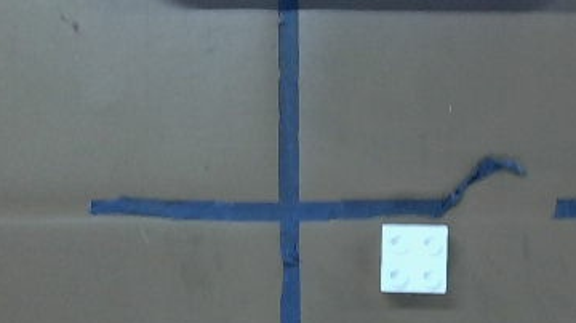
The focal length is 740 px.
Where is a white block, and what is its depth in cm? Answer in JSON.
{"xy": [415, 250], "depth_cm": 35.5}
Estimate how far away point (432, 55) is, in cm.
37.5
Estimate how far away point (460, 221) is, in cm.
37.5
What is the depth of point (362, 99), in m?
0.38
